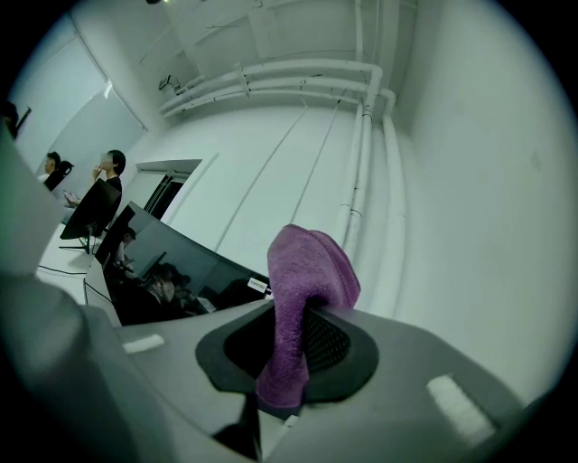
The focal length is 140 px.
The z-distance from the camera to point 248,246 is 0.618 meters.
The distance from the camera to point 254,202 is 0.715 meters.
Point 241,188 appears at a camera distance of 0.770 meters.
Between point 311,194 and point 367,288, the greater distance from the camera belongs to point 311,194.
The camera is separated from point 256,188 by 0.751 meters.
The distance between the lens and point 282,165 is 0.795 meters.
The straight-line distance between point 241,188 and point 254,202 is 0.145 meters.
